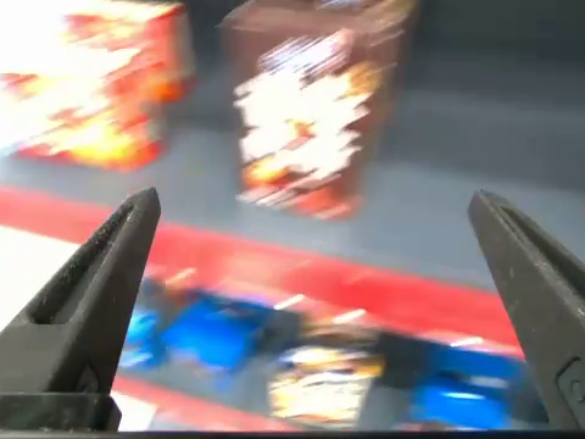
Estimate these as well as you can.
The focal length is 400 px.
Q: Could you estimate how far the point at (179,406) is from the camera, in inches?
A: 24 in
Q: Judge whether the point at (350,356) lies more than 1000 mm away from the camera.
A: no
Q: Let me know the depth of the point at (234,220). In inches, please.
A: 12 in
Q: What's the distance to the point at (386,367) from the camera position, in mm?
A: 629 mm
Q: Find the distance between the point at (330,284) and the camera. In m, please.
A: 0.29 m
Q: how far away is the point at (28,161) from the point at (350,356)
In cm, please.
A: 41 cm
